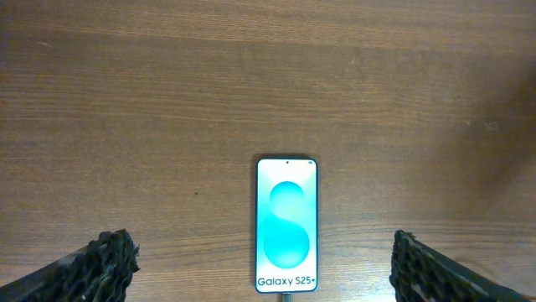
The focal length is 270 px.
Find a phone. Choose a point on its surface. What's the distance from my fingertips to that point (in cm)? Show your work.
Where the fingertips would meet: pixel (265, 248), depth ≈ 9.5 cm
Phone: pixel (287, 175), depth ≈ 33.1 cm
Ahead = object depth - fingertip depth = 33.1 - 9.5 = 23.6 cm
Right of the fingertips ≈ 2.4 cm
Down from the fingertips ≈ -0.5 cm
Total distance = √(ahead² + right² + down²) = √(23.6² + 2.4² + (-0.5)²) = 23.7 cm
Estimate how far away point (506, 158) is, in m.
0.38
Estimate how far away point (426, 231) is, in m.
0.36
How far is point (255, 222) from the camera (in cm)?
32.9
